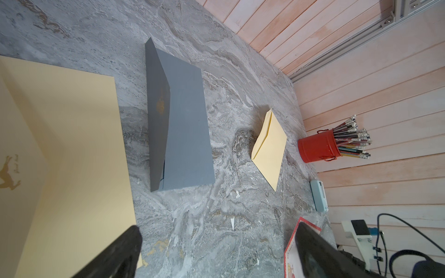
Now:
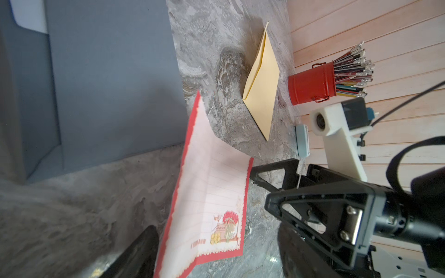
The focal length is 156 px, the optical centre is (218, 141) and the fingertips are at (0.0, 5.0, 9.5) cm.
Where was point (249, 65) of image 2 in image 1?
[257, 136]
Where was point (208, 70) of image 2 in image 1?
[227, 143]
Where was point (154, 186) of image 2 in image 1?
[193, 205]
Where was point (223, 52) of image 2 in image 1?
[237, 131]
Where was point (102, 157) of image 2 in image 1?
[175, 186]
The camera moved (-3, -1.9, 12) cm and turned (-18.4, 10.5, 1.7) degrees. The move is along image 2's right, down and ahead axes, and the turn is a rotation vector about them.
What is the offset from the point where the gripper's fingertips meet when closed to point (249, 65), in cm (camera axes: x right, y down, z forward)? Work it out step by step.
Same point in image 1: (257, 136)
Lens distortion: small
With the camera's turn undone = (257, 136) rotated by (18.4, -10.5, -1.7) degrees = (228, 83)
Disparity in x = 228 - 249 = -21 px
Pixels from centre = 228 - 218 = 10 px
Depth = (focal length · move right - pixels from centre · move ahead) / disparity = (156 · (-3) - 10 · 12) / (-21) = (-468 - 120) / (-21) = -588 / (-21) = 28.0 cm
Right of the camera ≈ 5.5 cm
Down from the camera ≈ -12.8 cm
Offset = (right, down, depth) - fingertips = (5.5, -12.8, 28.0) - (0.0, 5.0, 9.5) = (5.5, -17.8, 18.5) cm
Between the fingers? no
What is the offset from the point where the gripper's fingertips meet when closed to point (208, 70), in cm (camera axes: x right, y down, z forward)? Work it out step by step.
Same point in image 1: (227, 143)
Lens distortion: small, but non-square pixels can throw off triangulation
Depth ≈ 18.6 cm
Right of the camera ≈ -1.3 cm
Down from the camera ≈ -8.0 cm
Offset = (right, down, depth) - fingertips = (-1.3, -8.0, 18.6) - (0.0, 5.0, 9.5) = (-1.3, -13.0, 9.1) cm
Between the fingers? no
